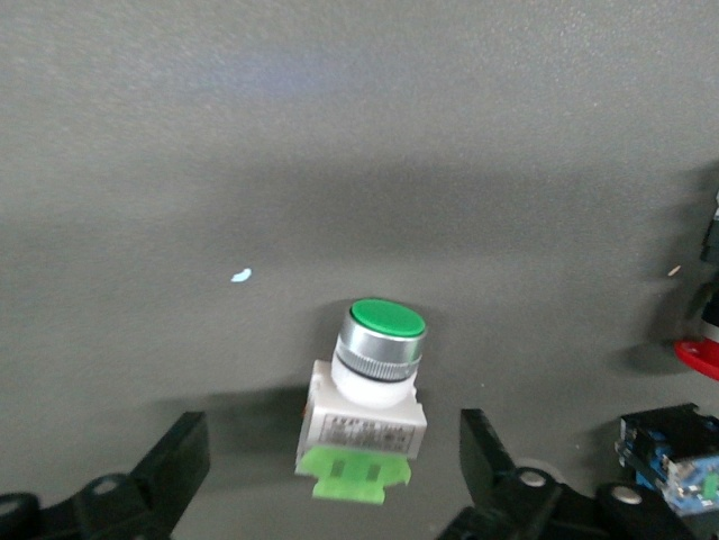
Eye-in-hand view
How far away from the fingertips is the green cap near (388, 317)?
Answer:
59 millimetres
